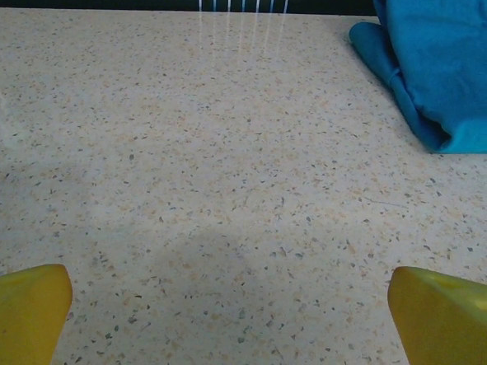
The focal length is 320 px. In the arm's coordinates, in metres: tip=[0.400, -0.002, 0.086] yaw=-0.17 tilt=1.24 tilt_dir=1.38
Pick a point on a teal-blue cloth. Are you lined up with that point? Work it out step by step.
Teal-blue cloth: pixel (425, 49)
Where the gripper would land if it went straight down: (218, 352)
Offset right in the picture ≈ 0.176 m
Offset up in the picture ≈ 0.231 m
Picture right, in the arm's axes = (cos(yaw), sin(yaw)) = (cos(-0.17), sin(-0.17)) = (0.986, -0.169)
Picture up, in the arm's axes = (-sin(yaw), cos(yaw)) = (0.169, 0.986)
Move = offset right * picture right + offset up * picture up = 0.176 * (0.986, -0.169) + 0.231 * (0.169, 0.986) = (0.213, 0.198) m
Goal = tip + move = (0.400, -0.002) + (0.213, 0.198) = (0.613, 0.196) m
Distance to move = sqrt(0.213^2 + 0.198^2) = 0.291 m
Lined up (within 0.02 m)? 0.291 >= 0.02, so no
